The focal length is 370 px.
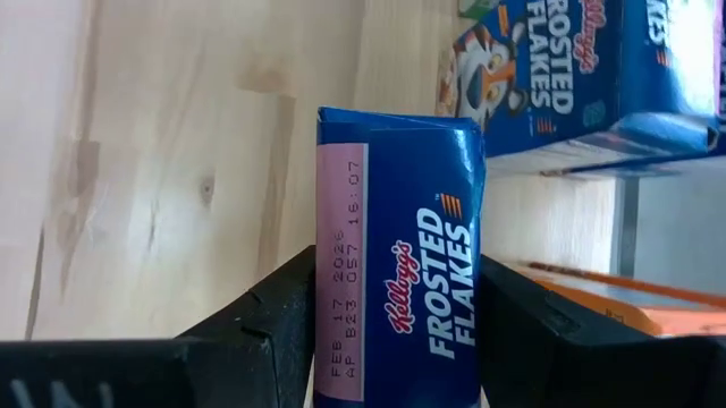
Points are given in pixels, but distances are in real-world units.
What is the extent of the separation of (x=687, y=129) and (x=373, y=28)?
15.8 cm

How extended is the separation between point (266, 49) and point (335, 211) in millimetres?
195

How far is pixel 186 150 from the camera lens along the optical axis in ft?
0.740

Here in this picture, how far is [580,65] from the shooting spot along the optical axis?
0.398 feet

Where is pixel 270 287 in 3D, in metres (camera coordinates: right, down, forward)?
(-0.019, 0.018, 0.076)

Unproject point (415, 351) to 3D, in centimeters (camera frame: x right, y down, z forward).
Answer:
(1.2, 3.3, 8.0)

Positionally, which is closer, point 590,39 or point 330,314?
point 330,314

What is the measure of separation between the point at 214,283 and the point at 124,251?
0.180ft

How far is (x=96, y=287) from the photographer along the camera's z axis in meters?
0.211

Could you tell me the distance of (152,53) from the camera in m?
0.221

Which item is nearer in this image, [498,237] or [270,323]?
[270,323]

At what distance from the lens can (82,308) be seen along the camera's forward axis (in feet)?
0.685

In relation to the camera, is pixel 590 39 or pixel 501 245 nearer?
pixel 590 39

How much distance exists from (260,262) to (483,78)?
0.553ft

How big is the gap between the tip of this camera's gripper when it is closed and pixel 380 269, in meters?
0.029

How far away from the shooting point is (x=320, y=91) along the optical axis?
0.248 meters

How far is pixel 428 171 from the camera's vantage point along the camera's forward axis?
0.261 feet

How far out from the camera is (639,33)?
0.104 metres

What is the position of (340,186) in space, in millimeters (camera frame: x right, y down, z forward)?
(-5, -3, 82)

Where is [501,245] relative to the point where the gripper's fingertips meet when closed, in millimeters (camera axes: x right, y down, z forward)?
(78, 10, 124)

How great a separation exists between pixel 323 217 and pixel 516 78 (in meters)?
0.113

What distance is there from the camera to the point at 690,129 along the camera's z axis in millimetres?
111

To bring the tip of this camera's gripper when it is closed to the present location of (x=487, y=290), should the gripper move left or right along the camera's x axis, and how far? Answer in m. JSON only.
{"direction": "right", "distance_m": 0.017}

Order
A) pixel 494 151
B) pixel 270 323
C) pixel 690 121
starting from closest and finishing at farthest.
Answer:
pixel 270 323 < pixel 690 121 < pixel 494 151

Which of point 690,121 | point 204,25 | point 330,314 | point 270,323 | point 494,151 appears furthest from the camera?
point 204,25

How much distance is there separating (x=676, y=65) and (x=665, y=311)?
0.240ft

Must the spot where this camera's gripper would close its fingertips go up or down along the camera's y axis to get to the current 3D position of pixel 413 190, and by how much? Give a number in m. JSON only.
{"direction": "up", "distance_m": 0.021}
